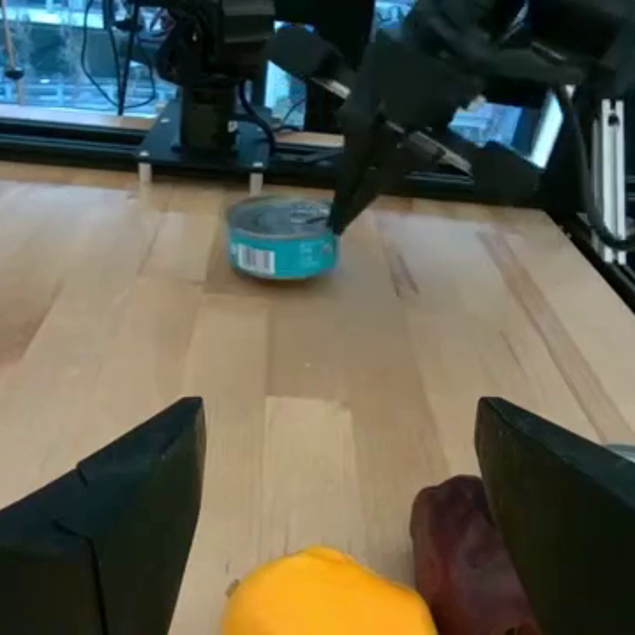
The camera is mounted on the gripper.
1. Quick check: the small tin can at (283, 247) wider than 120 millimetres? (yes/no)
no
